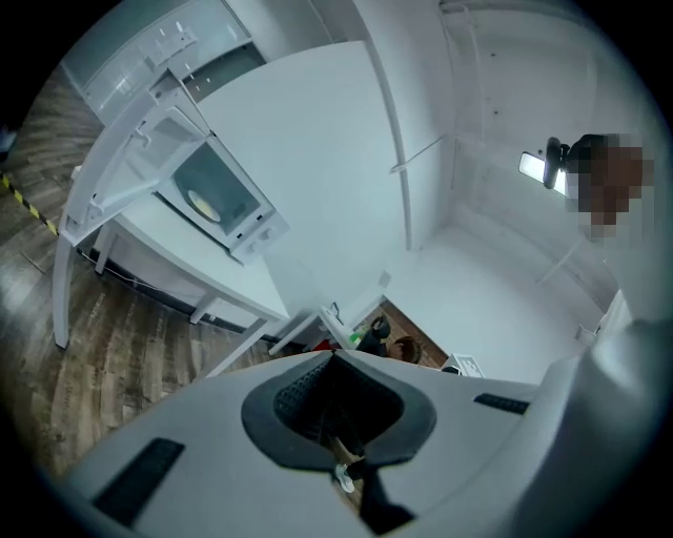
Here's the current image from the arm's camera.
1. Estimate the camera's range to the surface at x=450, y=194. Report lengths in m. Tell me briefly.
2.09 m or so.
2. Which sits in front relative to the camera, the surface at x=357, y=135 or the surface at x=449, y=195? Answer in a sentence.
That would be the surface at x=357, y=135.
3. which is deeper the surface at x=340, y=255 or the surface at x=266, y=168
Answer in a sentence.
The surface at x=340, y=255 is more distant.
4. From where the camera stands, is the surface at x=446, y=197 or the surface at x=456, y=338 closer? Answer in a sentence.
The closer one is the surface at x=456, y=338.
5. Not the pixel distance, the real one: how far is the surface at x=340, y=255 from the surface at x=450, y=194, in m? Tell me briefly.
Roughly 2.15 m.
